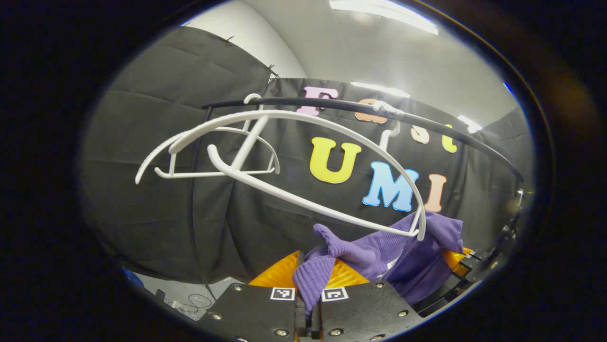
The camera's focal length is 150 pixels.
real distance the spot at (203, 107) to the spot at (391, 194): 105.7 cm.
real distance the spot at (307, 137) to the spot at (259, 144): 33.5 cm.
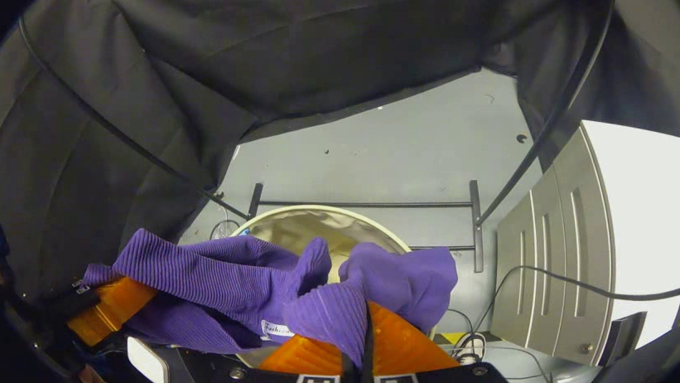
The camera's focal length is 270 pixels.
real distance the spot at (402, 121) to the black rack base bar at (364, 204): 44.9 cm.
real distance the spot at (503, 304) to the spot at (581, 165): 46.4 cm.
